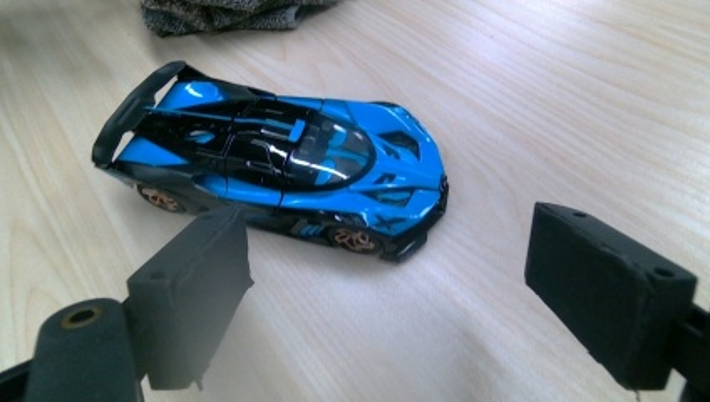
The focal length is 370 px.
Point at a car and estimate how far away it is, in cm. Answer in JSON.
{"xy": [327, 164], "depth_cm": 14.9}
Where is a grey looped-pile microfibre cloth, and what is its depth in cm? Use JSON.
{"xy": [173, 17], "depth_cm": 24.6}
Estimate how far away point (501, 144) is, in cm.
18.0
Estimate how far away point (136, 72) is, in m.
0.236
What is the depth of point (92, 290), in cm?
15.3
